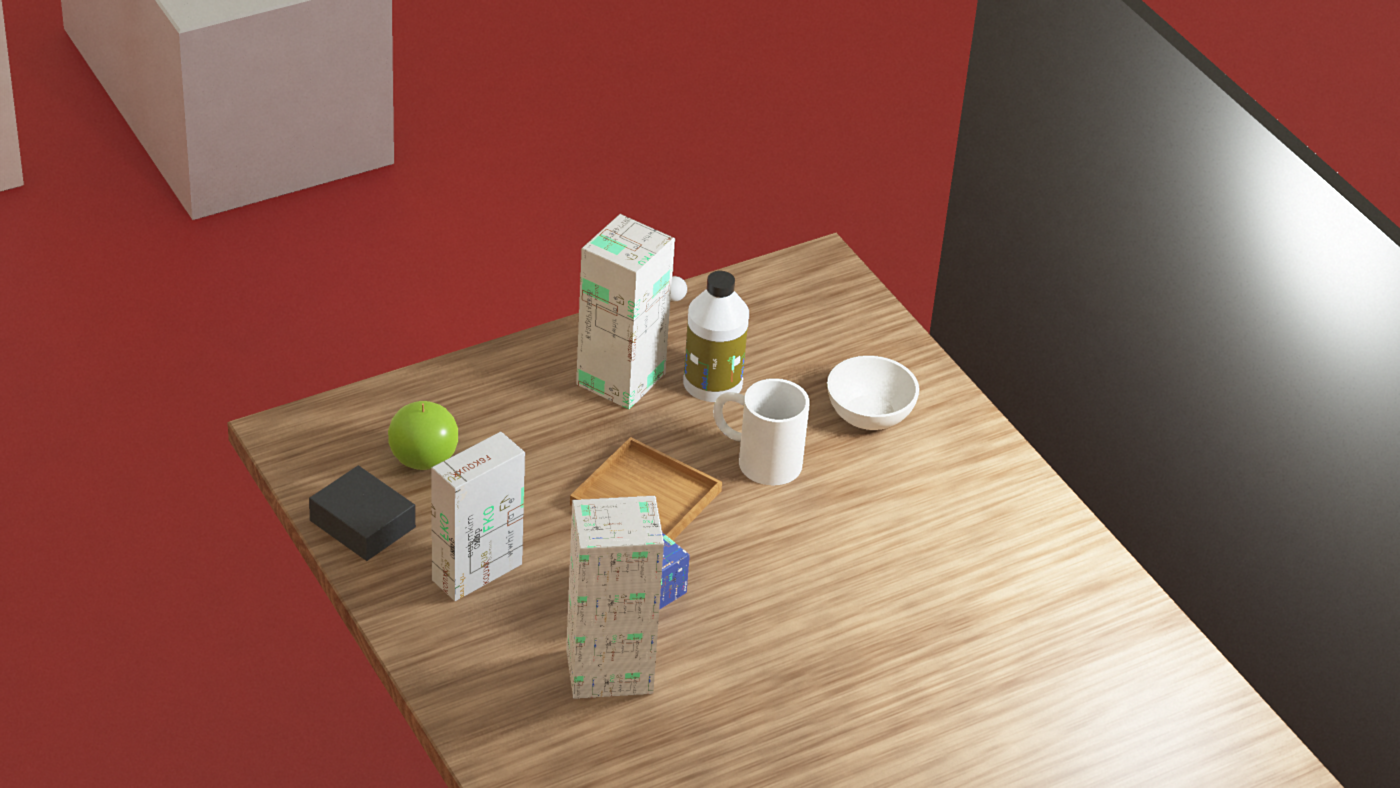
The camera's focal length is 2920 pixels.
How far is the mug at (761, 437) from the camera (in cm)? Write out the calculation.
Actual size ≈ 10.8 cm
Edges: (761, 381), (761, 483)
Size in the image = 483 − 381 = 102 px
Distance = focal length × actual size / size in the image = 2920 × 10.8 / 102 = 309.2 cm
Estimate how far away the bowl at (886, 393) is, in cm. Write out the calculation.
Actual size ≈ 9.8 cm
Edges: (828, 393), (918, 393)
Size in the image = 918 − 828 = 90 px
Distance = focal length × actual size / size in the image = 2920 × 9.8 / 90 = 318.0 cm
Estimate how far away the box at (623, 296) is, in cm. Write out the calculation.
Actual size ≈ 20.9 cm
Edges: (617, 403), (629, 218)
Size in the image = √((629 − 617)² + (403 − 218)²) = 185 px
Distance = focal length × actual size / size in the image = 2920 × 20.9 / 185 = 329.9 cm
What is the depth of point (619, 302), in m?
3.090
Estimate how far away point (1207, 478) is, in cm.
319.3
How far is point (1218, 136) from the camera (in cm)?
299.0
